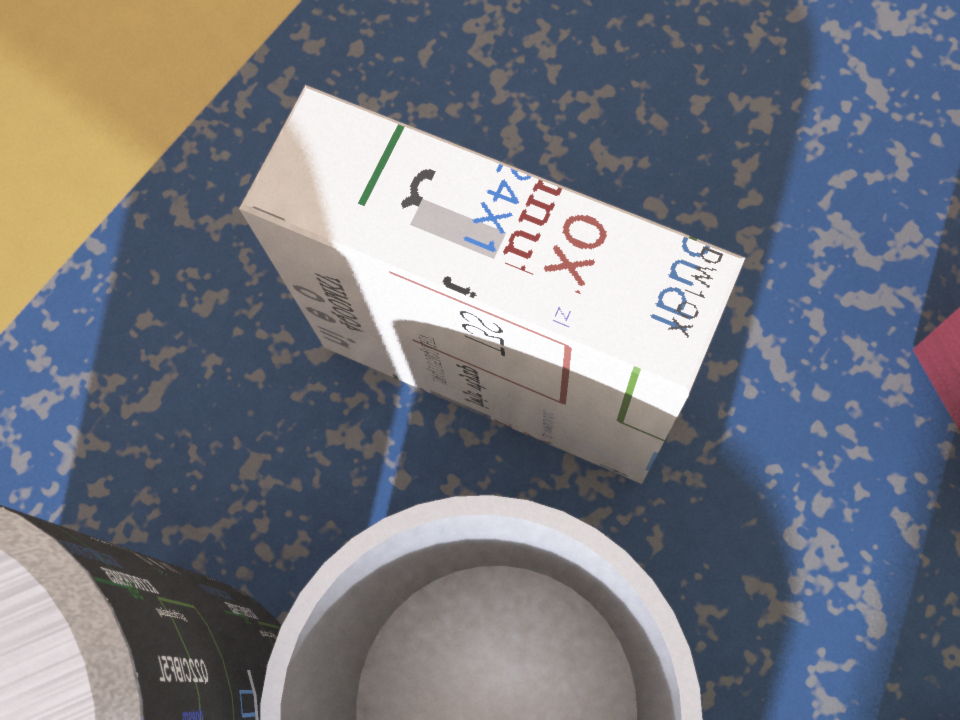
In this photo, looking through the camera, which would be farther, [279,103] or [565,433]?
[279,103]

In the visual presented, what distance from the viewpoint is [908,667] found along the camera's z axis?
24.9 cm

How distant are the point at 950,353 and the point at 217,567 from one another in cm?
16.7

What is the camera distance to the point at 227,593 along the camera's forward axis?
0.743 ft

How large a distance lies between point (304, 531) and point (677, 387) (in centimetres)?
11.2

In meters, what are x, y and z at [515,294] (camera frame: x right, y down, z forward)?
(0.006, -0.010, 0.187)

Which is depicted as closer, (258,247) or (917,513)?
(917,513)

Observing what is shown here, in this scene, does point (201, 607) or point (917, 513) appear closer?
point (201, 607)

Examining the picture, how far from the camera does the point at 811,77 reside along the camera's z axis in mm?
287

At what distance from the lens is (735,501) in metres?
0.26

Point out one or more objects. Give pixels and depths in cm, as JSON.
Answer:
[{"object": "box", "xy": [488, 281], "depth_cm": 18.8}]

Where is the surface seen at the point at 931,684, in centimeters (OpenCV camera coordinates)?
(9.6, 6.9, 24.8)

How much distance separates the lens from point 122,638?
141 mm

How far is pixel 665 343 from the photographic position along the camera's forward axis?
0.18 meters

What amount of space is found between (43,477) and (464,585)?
0.10 metres

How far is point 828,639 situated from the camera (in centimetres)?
25.1

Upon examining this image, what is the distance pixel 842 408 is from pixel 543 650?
0.285ft

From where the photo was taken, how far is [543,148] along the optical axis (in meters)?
0.29
